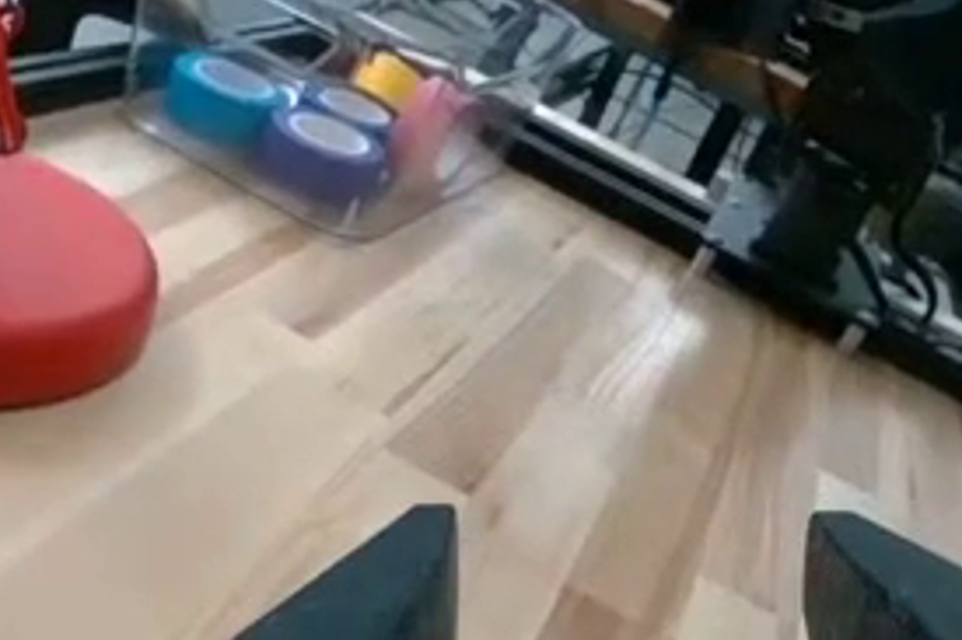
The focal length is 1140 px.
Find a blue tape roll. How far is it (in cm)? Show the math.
Pixel: (222, 96)
Opposite edges: (174, 78), (264, 123)
Size in the image = sqrt((264 - 174)**2 + (123 - 78)**2) = 101 px
True size ~ 5.1 cm
Depth = focal length * true size / size in the image = 1140 * 5.1 / 101 = 57.6 cm
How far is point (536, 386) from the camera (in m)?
0.513
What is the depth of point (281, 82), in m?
0.581
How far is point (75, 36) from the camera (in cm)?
61.9
